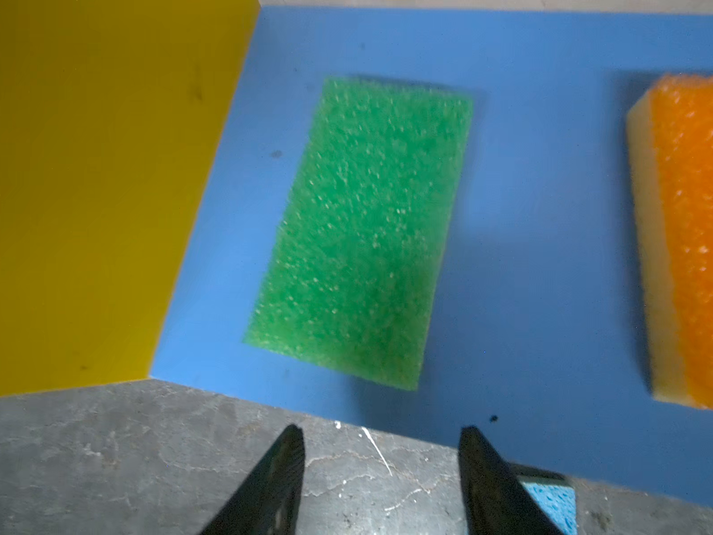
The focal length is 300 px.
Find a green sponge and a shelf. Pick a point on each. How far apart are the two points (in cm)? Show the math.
Green sponge: at (362, 232), depth ≈ 11.9 cm
Shelf: at (89, 185), depth ≈ 10.3 cm
Difference across the image ≈ 9.4 cm
Depth difference = 11.9 − 10.3 = 1.6 cm
Distance = √(difference across the image² + depth difference²) = √(9.4² + 1.6²) = 9.5 cm
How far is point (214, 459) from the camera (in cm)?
26.2
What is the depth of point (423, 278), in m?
0.113
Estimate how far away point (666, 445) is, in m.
0.109
